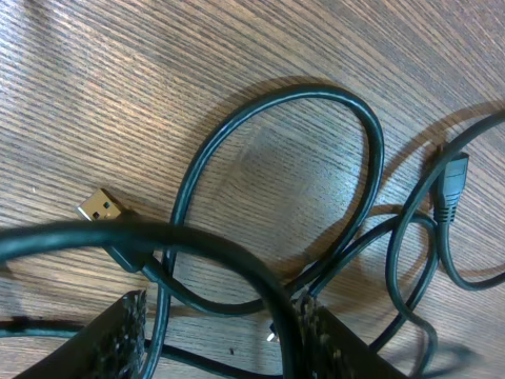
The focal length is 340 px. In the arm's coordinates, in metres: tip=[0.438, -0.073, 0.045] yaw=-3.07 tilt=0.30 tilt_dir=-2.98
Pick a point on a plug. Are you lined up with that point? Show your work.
Plug: at (451, 179)
Where the gripper would land: (184, 219)
Gap right in the image: about 0.138 m
Gap up in the image: about 0.005 m
Image right, in the arm's axes = (cos(yaw), sin(yaw)) = (cos(-3.07), sin(-3.07)) = (-0.997, -0.072)
Image up, in the arm's axes = (-sin(yaw), cos(yaw)) = (0.072, -0.997)
Move = gap right * image right + gap up * image up = 0.138 * (-0.997, -0.072) + 0.005 * (0.072, -0.997) = (-0.137, -0.015) m
Target = tip + move = (0.438, -0.073) + (-0.137, -0.015) = (0.301, -0.088) m
Distance to move = sqrt((-0.137)^2 + (-0.015)^2) = 0.138 m
Lined up (within 0.02 m)? 0.138 >= 0.02, so no
